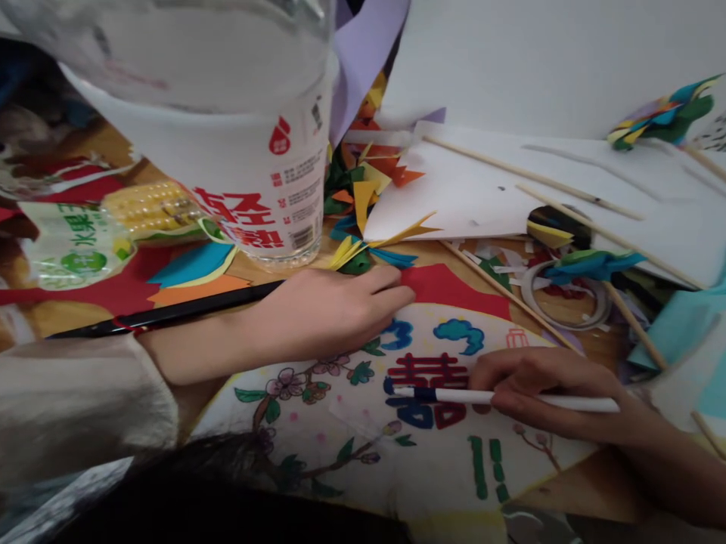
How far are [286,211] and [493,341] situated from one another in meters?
0.21

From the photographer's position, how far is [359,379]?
0.564ft

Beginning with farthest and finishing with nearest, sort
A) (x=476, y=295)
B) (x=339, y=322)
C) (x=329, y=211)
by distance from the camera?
(x=476, y=295)
(x=329, y=211)
(x=339, y=322)

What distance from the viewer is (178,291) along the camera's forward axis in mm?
177

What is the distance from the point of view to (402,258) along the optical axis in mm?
205

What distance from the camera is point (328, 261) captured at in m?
0.20

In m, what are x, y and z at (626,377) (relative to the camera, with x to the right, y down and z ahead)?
(0.235, 0.125, 0.221)

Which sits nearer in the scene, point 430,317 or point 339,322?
point 339,322

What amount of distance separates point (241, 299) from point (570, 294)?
0.984ft

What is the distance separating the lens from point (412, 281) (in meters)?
0.21

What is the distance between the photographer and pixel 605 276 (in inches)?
8.22

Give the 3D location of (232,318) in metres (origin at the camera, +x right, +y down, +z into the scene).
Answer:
(-0.081, 0.038, 0.144)

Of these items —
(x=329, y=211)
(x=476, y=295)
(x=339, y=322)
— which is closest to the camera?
(x=339, y=322)

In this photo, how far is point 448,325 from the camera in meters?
0.20

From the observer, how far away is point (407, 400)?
0.564ft

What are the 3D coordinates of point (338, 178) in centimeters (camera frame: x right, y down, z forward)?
(-1.9, -9.8, 19.1)

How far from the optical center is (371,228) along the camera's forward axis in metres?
0.21

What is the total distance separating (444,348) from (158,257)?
0.25 meters

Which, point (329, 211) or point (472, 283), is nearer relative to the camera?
point (329, 211)

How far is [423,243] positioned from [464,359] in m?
0.14

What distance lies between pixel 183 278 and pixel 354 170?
0.576 feet

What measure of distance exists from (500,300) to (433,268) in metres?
0.07
